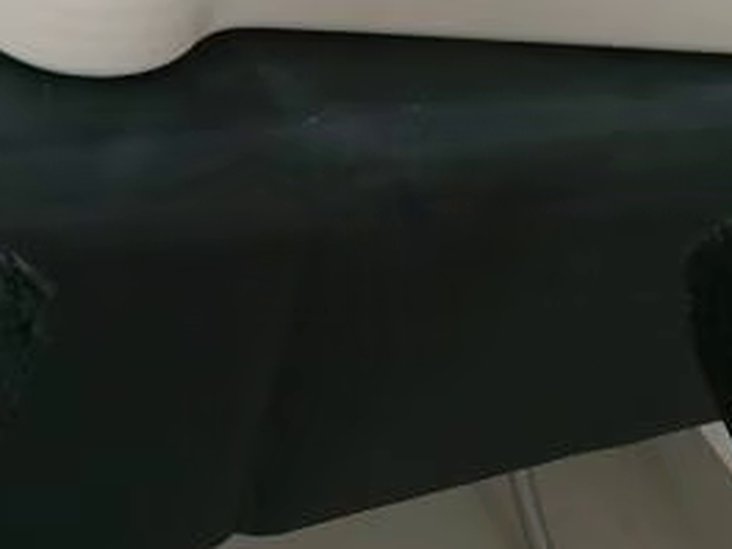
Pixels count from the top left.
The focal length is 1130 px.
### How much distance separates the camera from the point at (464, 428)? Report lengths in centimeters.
31.0 centimeters

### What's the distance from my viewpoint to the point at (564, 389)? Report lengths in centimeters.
31.6 centimeters

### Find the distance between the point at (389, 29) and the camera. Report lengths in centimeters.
27.3 centimeters

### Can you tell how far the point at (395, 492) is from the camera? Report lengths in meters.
0.315 meters

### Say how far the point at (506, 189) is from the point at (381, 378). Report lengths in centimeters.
5.6 centimeters

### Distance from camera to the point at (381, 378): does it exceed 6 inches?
Yes

